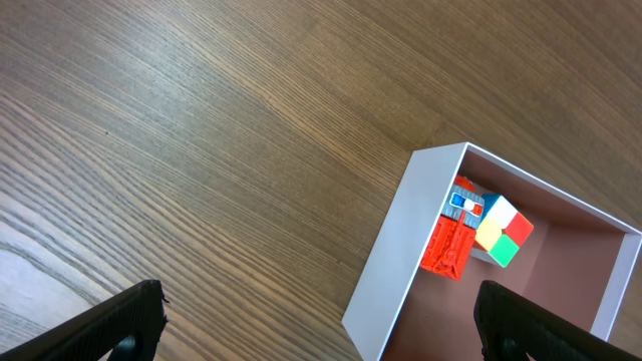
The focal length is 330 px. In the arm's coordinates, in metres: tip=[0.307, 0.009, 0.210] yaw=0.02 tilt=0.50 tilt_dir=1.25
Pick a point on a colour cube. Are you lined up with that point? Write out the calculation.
Colour cube: at (505, 229)
Where the gripper would land: (278, 219)
Offset right in the image ≈ 0.208 m
Offset up in the image ≈ -0.008 m
Image right, in the arm's axes = (cos(yaw), sin(yaw)) = (cos(0.02), sin(0.02)) = (1.000, 0.020)
Image up, in the arm's axes = (-sin(yaw), cos(yaw)) = (-0.020, 1.000)
Move = offset right * image right + offset up * image up = 0.208 * (1.000, 0.020) + (-0.008) * (-0.020, 1.000) = (0.208, -0.004) m
New position = tip + move = (0.307, 0.009) + (0.208, -0.004) = (0.515, 0.005) m
Distance to move = sqrt(0.208^2 + (-0.004)^2) = 0.208 m
Lined up (within 0.02 m)? 0.208 >= 0.02, so no
